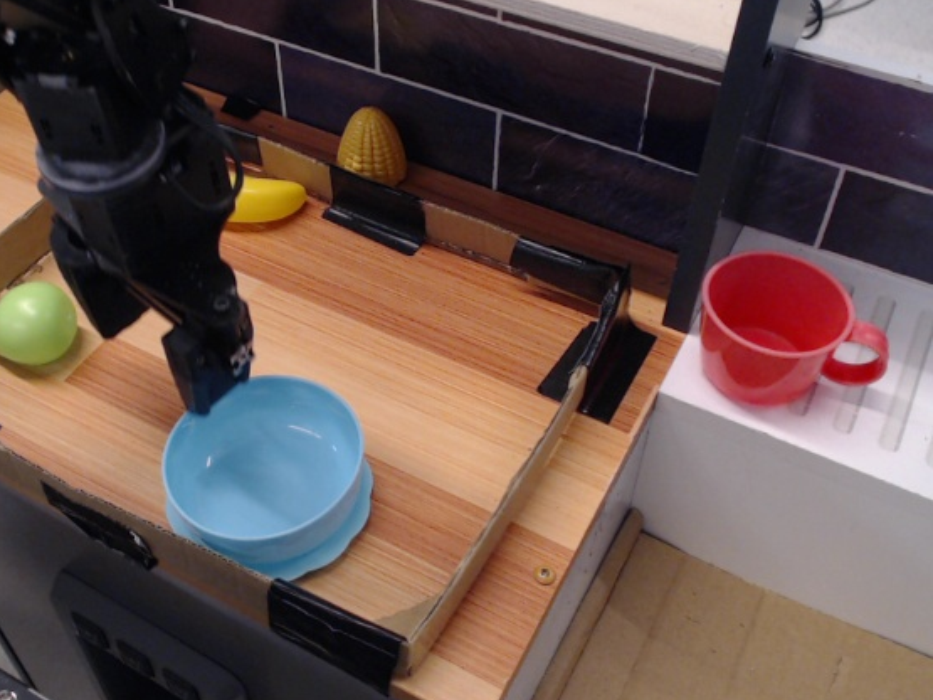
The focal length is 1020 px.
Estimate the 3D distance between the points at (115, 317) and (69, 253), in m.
0.04
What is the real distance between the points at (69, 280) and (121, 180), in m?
0.10
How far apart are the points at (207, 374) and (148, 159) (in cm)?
8.1
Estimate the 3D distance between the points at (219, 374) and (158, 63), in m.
0.12
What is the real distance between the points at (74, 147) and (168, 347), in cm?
7.8
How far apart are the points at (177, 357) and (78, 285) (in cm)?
6.0
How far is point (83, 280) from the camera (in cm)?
37.8
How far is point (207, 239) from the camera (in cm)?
34.7
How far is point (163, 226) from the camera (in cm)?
33.4
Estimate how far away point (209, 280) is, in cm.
33.5
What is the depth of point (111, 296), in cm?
39.4
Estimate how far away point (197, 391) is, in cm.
35.7
